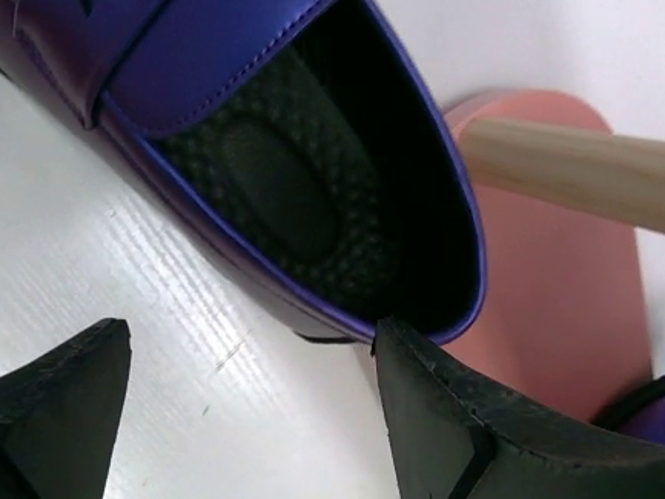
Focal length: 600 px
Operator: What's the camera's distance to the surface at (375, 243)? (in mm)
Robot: 232 millimetres
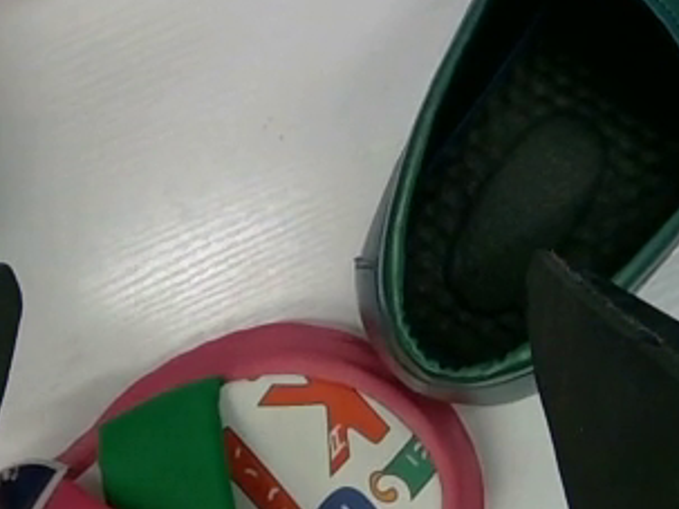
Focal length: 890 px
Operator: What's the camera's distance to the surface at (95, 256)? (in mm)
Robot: 340 millimetres
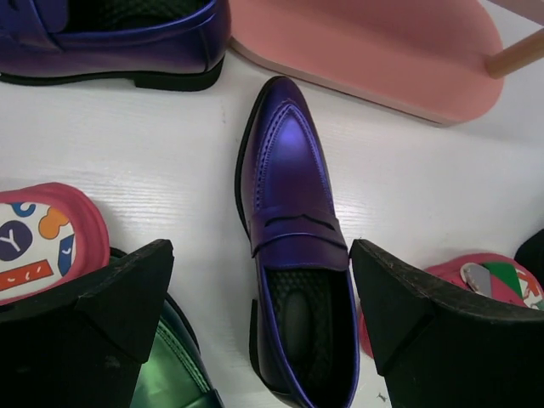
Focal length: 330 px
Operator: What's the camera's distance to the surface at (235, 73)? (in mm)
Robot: 348 millimetres
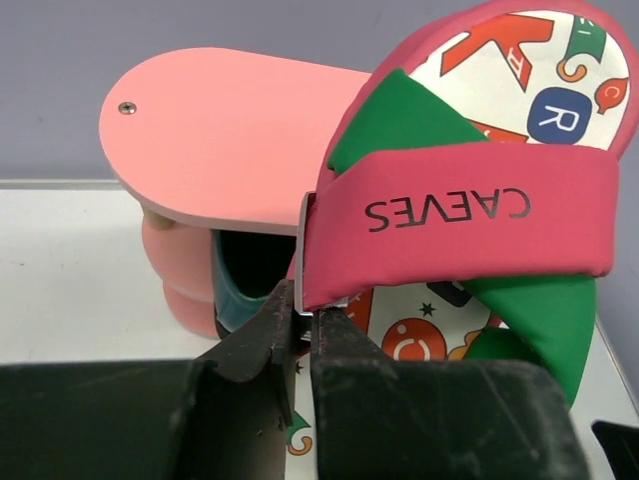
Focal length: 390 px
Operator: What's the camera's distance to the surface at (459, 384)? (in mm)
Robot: 32 millimetres
